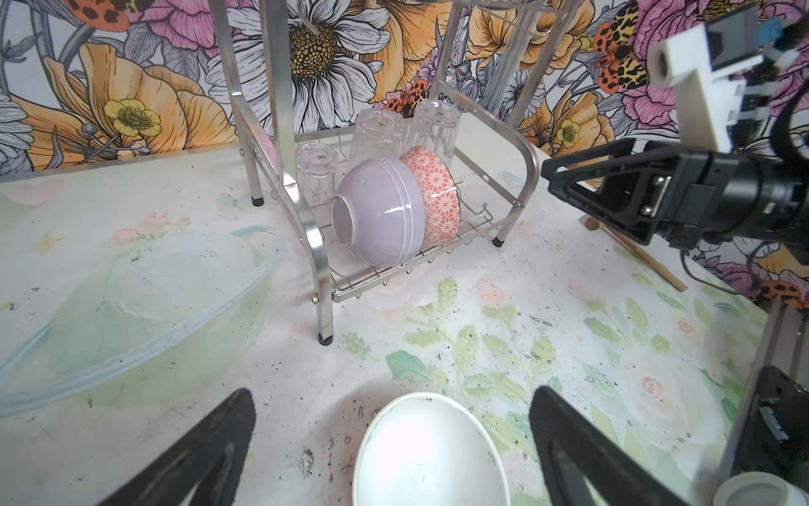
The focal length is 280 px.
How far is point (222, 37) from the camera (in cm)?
27.3
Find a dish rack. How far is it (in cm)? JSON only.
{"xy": [265, 155], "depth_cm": 25.3}
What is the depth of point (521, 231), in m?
0.506
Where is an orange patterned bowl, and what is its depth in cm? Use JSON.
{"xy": [439, 190], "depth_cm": 29.5}
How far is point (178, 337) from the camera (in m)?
0.288
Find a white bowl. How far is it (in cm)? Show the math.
Location: (377, 204)
Edge pixels: (331, 214), (424, 211)
Span in the image = sqrt((424 - 331)^2 + (214 - 211)^2) = 93 px
Physical span ≈ 9.6 cm
Depth = focal length * physical span / span in the image = 280 * 9.6 / 93 = 28.9 cm
